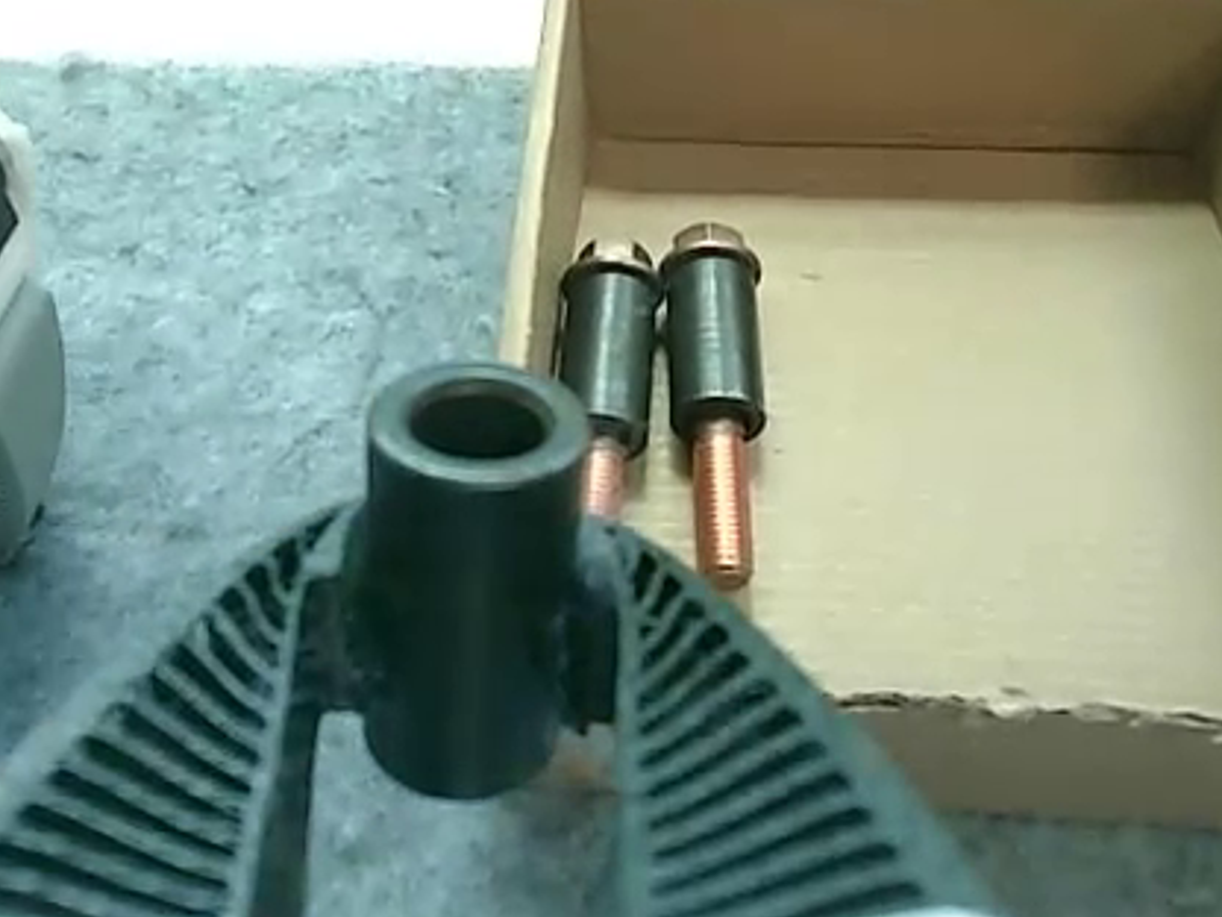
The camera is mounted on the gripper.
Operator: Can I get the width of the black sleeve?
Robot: 1.9 centimetres
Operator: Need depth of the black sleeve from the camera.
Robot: 10.1 centimetres
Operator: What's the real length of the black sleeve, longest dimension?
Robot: 3.7 centimetres
